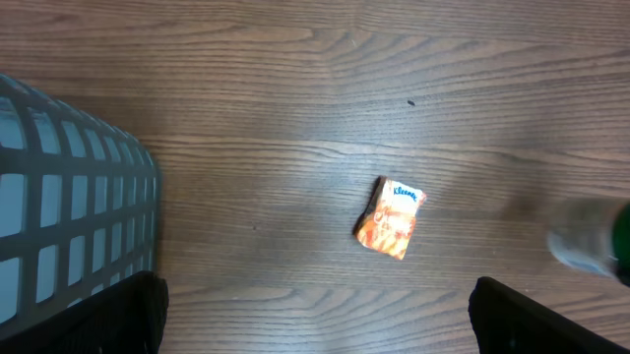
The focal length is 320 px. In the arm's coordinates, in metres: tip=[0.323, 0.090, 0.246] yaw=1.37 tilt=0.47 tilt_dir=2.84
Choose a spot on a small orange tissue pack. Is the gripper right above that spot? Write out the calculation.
Small orange tissue pack: pixel (386, 225)
Spot straight below the gripper: (303, 211)
Offset right in the picture ≈ 0.084 m
Offset up in the picture ≈ -0.011 m
Picture right, in the arm's axes = (cos(yaw), sin(yaw)) = (cos(1.37), sin(1.37)) = (0.199, 0.980)
Picture up, in the arm's axes = (-sin(yaw), cos(yaw)) = (-0.980, 0.199)
Move = offset right × picture right + offset up × picture up = 0.084 × (0.199, 0.980) + (-0.011) × (-0.980, 0.199) = (0.027, 0.080) m
Goal = tip + move = (0.323, 0.090) + (0.027, 0.080) = (0.350, 0.170) m
Distance to move = √(0.027² + 0.080²) = 0.084 m
Lined up (within 0.02 m)? 0.084 ≥ 0.02, so no
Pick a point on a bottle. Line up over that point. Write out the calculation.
Bottle: pixel (589, 221)
Spot straight below the gripper: (303, 211)
Offset right in the picture ≈ 0.246 m
Offset up in the picture ≈ 0.000 m
Picture right, in the arm's axes = (cos(yaw), sin(yaw)) = (cos(1.37), sin(1.37)) = (0.199, 0.980)
Picture up, in the arm's axes = (-sin(yaw), cos(yaw)) = (-0.980, 0.199)
Move = offset right × picture right + offset up × picture up = 0.246 × (0.199, 0.980) + 0.000 × (-0.980, 0.199) = (0.049, 0.241) m
Goal = tip + move = (0.323, 0.090) + (0.049, 0.241) = (0.372, 0.331) m
Distance to move = √(0.049² + 0.241²) = 0.246 m
Lined up already (within 0.02 m)? 0.246 ≥ 0.02, so no
